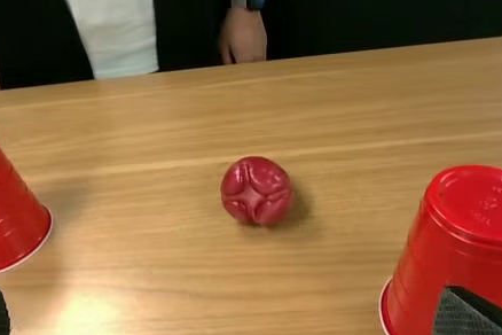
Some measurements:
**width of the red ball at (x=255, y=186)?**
approx. 6.2 centimetres

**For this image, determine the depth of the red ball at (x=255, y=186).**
approx. 38.0 centimetres

